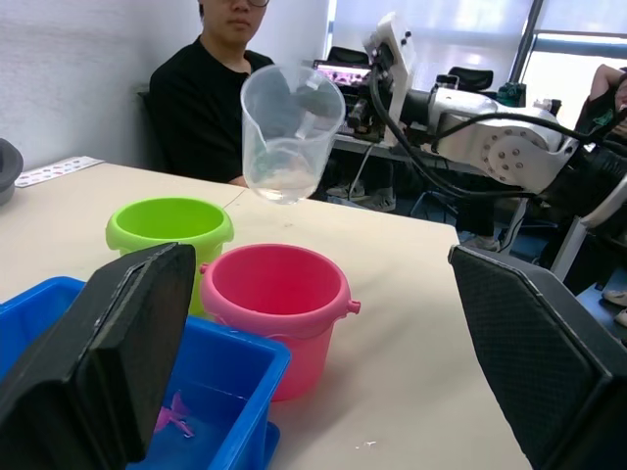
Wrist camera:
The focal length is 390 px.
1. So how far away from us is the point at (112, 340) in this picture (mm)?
Somewhere near 58mm.
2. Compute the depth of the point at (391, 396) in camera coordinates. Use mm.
Roughly 338mm.
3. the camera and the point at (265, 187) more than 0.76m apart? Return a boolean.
false
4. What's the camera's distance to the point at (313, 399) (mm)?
About 325mm from the camera.
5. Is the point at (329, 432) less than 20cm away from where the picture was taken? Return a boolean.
false
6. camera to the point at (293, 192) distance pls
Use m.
The depth is 0.393m.
